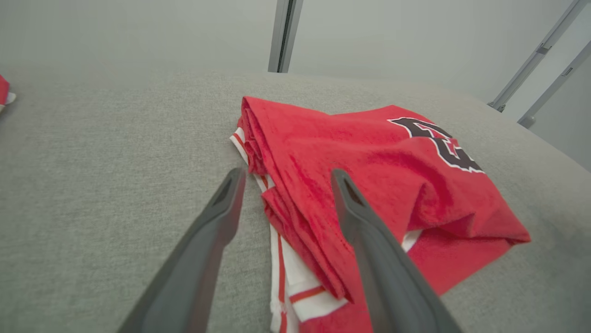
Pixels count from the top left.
[request] Which is at less depth: the spot at (x=521, y=191) or the garment at (x=369, y=152)?
[A] the garment at (x=369, y=152)
[B] the spot at (x=521, y=191)
[reply] A
[request] Which is at less depth: the spot at (x=206, y=140) or the spot at (x=97, y=319)?
[A] the spot at (x=206, y=140)
[B] the spot at (x=97, y=319)
[reply] B
[request] Which is at less depth: the spot at (x=543, y=228) or the spot at (x=296, y=46)?
[A] the spot at (x=296, y=46)
[B] the spot at (x=543, y=228)
[reply] B
[request] Which is at less depth: the spot at (x=404, y=155) or the spot at (x=269, y=30)?
[A] the spot at (x=404, y=155)
[B] the spot at (x=269, y=30)
[reply] A
[request] Please compute the straight-line distance between the spot at (x=206, y=140) and the garment at (x=369, y=152).
[A] 86 mm
[B] 230 mm
[C] 140 mm
[reply] C
